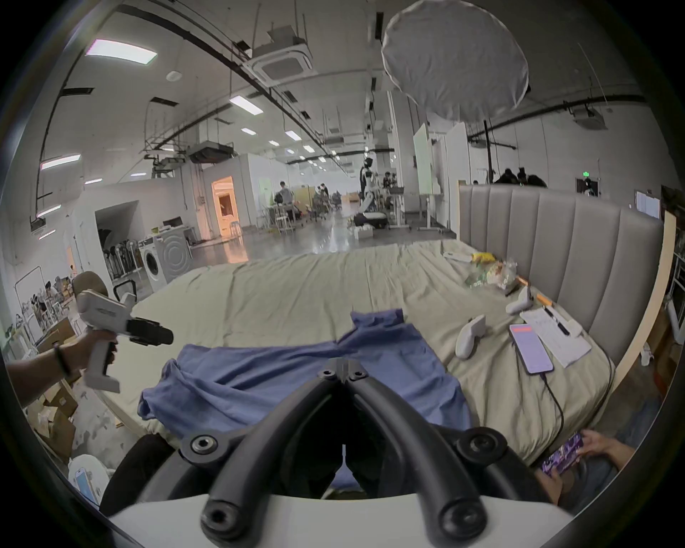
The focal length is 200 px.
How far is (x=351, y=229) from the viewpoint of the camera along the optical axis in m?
4.353

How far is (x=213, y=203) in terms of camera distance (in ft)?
21.399

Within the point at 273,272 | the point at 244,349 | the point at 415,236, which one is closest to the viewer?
the point at 244,349

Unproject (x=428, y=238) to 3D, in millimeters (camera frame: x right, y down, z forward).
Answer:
(1452, -603, 3197)

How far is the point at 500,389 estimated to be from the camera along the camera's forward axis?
0.843ft

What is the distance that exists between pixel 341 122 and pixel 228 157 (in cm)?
458.0

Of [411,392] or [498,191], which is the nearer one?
[411,392]

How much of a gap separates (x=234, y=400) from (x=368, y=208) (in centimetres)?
424.5

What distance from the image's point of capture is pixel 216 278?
1.022 m

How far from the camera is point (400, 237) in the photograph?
3428 millimetres

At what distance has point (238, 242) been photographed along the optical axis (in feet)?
17.424

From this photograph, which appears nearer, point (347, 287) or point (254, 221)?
point (347, 287)

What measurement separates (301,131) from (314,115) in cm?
97.0

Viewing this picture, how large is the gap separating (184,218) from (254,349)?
27.729 feet

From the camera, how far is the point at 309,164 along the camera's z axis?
6.864 metres

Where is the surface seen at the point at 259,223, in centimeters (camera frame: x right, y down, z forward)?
(-306.9, -184.4, 688.5)

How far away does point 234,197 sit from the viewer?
663.9cm

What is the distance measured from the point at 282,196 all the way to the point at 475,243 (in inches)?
242.88

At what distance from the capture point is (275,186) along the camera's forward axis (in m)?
7.191

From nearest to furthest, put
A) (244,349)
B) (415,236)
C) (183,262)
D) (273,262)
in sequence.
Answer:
1. (244,349)
2. (273,262)
3. (183,262)
4. (415,236)

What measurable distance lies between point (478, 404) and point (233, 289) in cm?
94.0

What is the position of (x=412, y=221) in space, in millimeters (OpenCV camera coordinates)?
(1710, -1294, 4672)

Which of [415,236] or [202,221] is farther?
[202,221]
